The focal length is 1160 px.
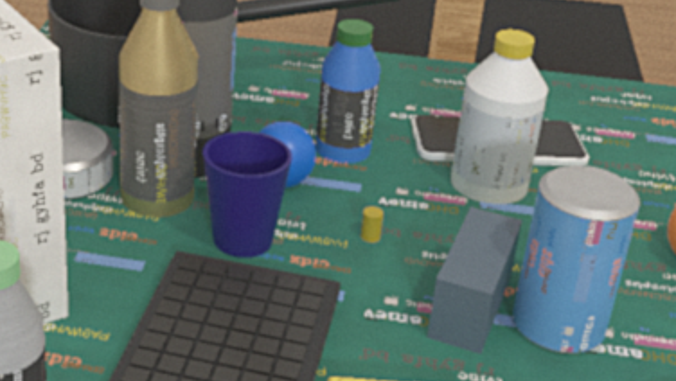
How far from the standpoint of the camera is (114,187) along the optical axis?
38.87 inches

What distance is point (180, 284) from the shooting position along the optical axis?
33.79 inches

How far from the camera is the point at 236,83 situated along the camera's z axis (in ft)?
3.84

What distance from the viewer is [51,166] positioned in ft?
2.50

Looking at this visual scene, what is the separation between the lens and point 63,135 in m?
0.98

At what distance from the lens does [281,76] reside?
119.1cm

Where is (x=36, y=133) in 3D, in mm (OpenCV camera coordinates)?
(-197, -37, 743)

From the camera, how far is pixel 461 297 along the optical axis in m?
0.83

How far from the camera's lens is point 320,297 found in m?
0.86

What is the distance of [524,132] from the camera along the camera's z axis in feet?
3.24
